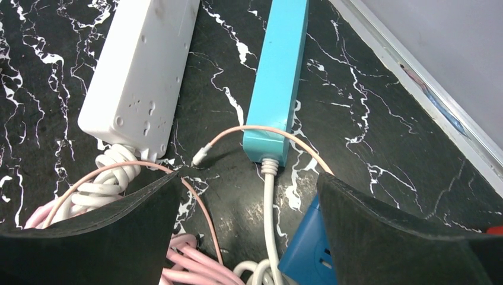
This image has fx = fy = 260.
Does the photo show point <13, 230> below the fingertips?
Yes.
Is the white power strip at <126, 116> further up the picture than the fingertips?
Yes.
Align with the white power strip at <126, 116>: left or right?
Left, no doubt.
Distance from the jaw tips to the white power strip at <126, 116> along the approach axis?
59 millimeters more.
